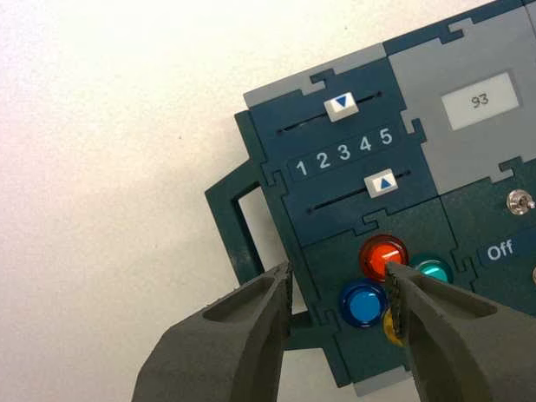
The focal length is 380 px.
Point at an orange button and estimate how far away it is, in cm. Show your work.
Position in the image: (378, 253)
Endpoints: (363, 270), (400, 240)
Size in pixels = sqrt((400 - 363)**2 + (270 - 240)**2) = 48 px
True size ~ 3.1 cm
Distance from the camera = focal length * true size / size in pixels = 380 * 3.1 / 48 = 24.5 cm
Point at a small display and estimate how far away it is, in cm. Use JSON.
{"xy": [480, 102], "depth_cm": 24.7}
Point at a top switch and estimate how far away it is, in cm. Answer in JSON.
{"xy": [519, 202], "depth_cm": 24.8}
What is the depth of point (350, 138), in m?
0.25
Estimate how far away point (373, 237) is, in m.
0.25
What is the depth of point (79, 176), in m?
0.33
